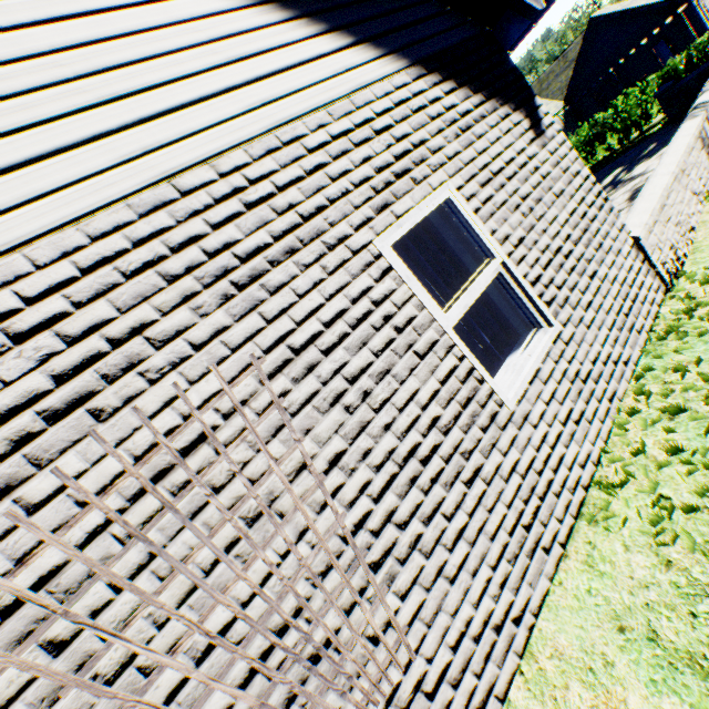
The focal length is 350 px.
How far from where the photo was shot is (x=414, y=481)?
7.12 feet

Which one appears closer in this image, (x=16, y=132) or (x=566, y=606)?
(x=16, y=132)

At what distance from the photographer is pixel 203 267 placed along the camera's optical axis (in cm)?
190

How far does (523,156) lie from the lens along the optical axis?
3484 millimetres

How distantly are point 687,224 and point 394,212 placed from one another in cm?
475

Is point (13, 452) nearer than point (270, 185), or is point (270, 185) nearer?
point (13, 452)

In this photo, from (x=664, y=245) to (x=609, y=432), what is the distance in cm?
278

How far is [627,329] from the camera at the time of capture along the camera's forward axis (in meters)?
3.61

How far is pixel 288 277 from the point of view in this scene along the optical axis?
2105 mm

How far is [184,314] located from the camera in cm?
181

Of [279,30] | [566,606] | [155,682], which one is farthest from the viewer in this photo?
[279,30]

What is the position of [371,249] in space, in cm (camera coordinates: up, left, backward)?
(71, -12, -242)

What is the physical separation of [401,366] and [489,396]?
2.50ft

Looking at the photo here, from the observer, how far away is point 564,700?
1924mm

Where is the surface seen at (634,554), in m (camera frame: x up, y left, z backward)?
(-1.27, -1.78, -2.26)

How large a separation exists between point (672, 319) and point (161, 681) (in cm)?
494

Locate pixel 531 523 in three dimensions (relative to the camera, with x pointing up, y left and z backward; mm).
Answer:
(-1189, -1243, -2494)

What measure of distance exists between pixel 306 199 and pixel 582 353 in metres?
2.71

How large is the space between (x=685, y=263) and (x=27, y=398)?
638 cm

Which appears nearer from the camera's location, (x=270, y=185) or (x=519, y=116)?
(x=270, y=185)

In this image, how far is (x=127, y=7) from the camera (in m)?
2.04

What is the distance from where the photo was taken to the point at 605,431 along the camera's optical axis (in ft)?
10.1

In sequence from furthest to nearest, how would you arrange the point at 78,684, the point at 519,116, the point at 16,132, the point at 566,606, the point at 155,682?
the point at 519,116 → the point at 566,606 → the point at 16,132 → the point at 155,682 → the point at 78,684
